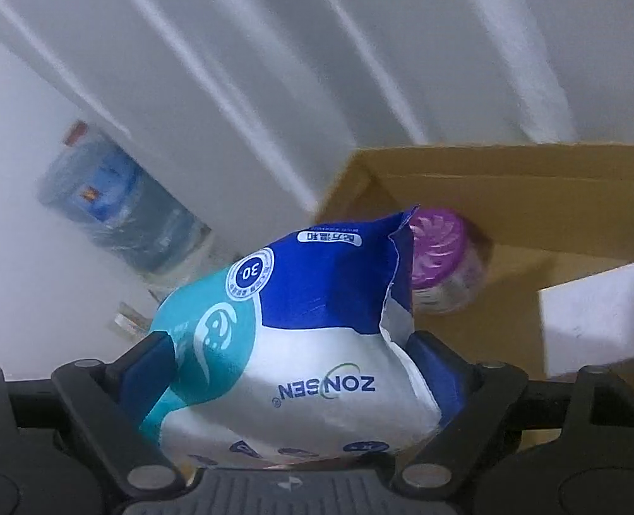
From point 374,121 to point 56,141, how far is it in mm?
782

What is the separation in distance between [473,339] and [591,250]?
0.11 metres

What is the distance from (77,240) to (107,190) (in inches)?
7.79

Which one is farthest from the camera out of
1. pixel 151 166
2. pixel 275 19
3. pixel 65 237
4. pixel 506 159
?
pixel 65 237

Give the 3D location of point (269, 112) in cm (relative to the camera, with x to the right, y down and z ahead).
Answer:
(-5.4, -16.9, 53.2)

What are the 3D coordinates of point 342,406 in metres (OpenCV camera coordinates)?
(0.006, 0.036, 0.109)

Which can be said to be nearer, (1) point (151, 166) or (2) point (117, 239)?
(1) point (151, 166)

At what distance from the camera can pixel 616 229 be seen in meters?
0.25

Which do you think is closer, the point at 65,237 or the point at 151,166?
the point at 151,166

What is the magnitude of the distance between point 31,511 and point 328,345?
0.254 feet

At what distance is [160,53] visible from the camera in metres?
0.51

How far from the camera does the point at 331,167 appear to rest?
589 mm

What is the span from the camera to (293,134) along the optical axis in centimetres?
55.3

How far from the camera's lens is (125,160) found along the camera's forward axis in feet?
3.17

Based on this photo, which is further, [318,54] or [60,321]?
[60,321]

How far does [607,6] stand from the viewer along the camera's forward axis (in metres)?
0.25

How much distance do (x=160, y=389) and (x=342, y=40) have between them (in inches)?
18.05

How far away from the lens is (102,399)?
0.247ft

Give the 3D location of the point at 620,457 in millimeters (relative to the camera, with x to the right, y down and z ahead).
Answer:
(47, 31, 57)

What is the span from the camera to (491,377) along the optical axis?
8.8 centimetres

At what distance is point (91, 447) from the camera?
0.203 ft

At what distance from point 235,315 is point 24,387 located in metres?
0.06

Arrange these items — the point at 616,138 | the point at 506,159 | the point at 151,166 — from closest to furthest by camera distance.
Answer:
the point at 506,159
the point at 616,138
the point at 151,166
